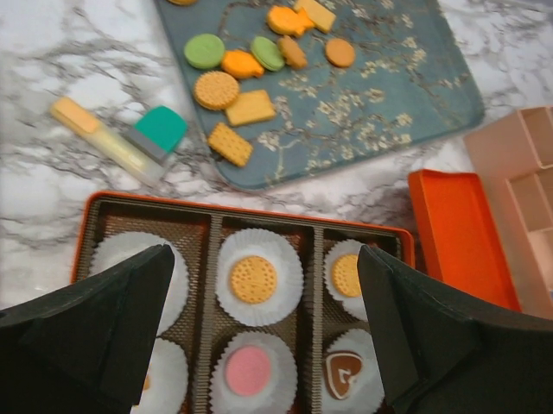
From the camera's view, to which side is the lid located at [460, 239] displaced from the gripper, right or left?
right
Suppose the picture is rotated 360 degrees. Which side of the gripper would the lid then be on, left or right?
right
